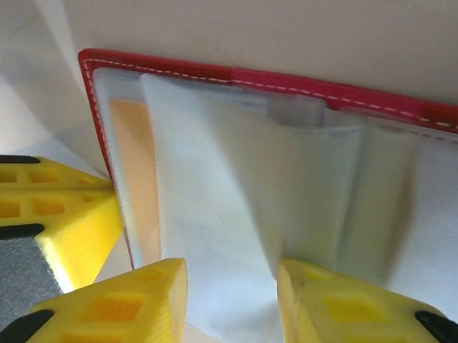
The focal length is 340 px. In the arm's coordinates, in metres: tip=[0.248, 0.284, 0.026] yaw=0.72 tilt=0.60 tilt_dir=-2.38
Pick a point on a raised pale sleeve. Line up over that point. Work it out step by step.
Raised pale sleeve: at (231, 206)
Where the gripper would land: (251, 256)
Gap right in the picture ≈ -0.007 m
Gap up in the picture ≈ 0.016 m
Picture right, in the arm's axes = (cos(yaw), sin(yaw)) = (cos(0.72), sin(0.72)) = (0.752, 0.659)
Picture up, in the arm's axes = (-sin(yaw), cos(yaw)) = (-0.659, 0.752)
Move = gap right · picture right + gap up · picture up = -0.007 · (0.752, 0.659) + 0.016 · (-0.659, 0.752) = (-0.016, 0.007) m
Target = tip + move = (0.248, 0.284) + (-0.016, 0.007) = (0.232, 0.291) m
Length of the move = √((-0.016)² + 0.007²) = 0.017 m
Lined up to begin with (within 0.02 m)? 0.017 < 0.02, so yes
